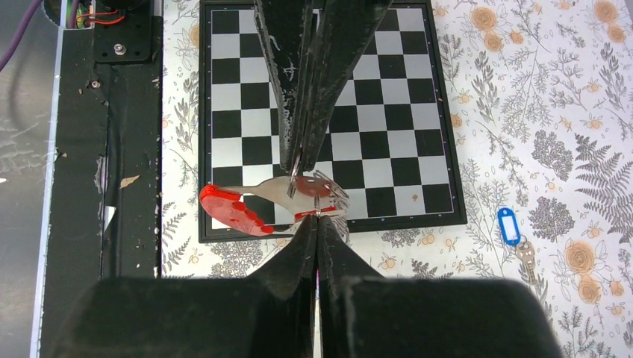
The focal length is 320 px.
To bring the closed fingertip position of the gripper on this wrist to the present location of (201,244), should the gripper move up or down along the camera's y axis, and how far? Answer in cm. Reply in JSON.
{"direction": "down", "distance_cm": 5.4}

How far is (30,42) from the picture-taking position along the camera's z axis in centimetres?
41.1

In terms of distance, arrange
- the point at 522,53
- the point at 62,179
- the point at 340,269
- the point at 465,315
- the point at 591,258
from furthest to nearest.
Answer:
the point at 522,53, the point at 591,258, the point at 62,179, the point at 340,269, the point at 465,315

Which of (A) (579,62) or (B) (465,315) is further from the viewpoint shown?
(A) (579,62)

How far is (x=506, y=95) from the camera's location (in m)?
0.45

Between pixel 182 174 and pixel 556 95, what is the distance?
20.70 inches

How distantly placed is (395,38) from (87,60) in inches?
15.91

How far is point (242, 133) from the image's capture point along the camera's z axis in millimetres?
390

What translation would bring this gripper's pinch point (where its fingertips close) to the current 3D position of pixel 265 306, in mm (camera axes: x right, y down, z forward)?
(-5, -5, -114)

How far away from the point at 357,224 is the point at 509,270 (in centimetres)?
20.6

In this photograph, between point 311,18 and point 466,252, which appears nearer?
point 311,18

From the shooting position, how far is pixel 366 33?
10.5 centimetres

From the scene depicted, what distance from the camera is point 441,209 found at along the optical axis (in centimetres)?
39.1

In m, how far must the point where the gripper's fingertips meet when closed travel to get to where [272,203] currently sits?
0.23

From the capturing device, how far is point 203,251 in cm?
37.9

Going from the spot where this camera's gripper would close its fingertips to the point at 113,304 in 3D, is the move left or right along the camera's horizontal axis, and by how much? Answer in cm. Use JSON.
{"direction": "left", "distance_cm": 2.0}

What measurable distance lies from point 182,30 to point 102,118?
0.15 metres

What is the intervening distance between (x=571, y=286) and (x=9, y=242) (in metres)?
0.68

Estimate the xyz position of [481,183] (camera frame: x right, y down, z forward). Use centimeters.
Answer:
(21.4, 0.1, 42.4)

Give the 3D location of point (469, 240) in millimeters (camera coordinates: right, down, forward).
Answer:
(189, 73, 407)

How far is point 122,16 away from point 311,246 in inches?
18.62

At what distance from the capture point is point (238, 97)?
15.68 inches

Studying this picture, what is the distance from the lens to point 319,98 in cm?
12.2

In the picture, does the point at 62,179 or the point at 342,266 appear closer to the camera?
the point at 342,266

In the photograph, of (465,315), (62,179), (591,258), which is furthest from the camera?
(591,258)

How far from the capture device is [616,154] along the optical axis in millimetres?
448

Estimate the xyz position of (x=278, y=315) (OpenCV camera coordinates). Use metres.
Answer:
(-0.006, 0.018, 0.044)
